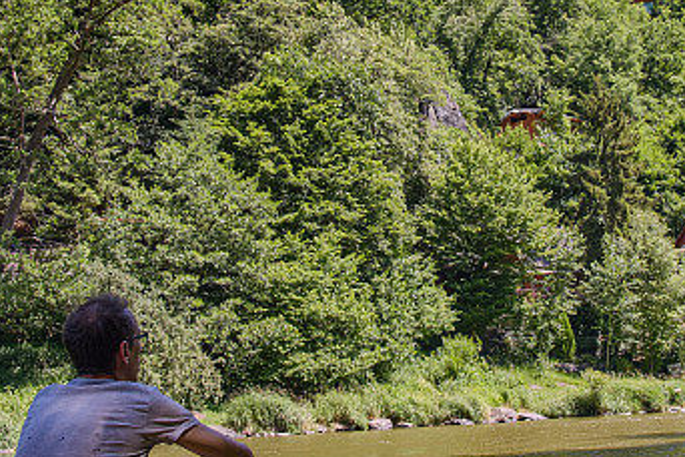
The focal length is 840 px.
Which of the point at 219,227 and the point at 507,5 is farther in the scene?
the point at 507,5

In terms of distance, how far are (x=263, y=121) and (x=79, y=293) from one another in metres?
14.4

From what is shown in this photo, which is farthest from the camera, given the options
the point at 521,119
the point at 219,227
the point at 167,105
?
the point at 521,119

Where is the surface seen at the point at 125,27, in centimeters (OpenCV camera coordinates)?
(-807, -761, 3175)

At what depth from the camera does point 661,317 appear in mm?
45722

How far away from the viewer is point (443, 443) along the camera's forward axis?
81.8 ft

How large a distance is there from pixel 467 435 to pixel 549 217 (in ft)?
81.5

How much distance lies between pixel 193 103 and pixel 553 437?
86.7 ft

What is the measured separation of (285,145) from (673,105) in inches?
1710

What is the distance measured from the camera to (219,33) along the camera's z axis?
44.5m

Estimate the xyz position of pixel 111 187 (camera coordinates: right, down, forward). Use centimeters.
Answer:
(-956, -179, 3582)

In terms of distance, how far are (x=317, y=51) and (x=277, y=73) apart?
14.3ft

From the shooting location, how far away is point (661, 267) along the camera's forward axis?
1830 inches

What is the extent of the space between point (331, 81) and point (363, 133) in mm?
3480

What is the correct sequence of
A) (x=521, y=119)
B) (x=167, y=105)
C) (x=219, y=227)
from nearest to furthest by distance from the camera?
(x=219, y=227)
(x=167, y=105)
(x=521, y=119)

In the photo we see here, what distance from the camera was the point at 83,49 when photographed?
32.2 metres

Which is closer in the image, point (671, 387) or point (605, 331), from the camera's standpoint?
point (671, 387)

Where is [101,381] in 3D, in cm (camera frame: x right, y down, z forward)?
(-126, 80, 460)

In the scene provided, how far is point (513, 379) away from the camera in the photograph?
1607 inches

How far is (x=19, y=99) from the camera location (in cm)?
3350

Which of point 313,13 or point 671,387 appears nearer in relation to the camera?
point 671,387

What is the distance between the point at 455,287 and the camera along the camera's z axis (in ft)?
155

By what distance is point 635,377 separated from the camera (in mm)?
43492
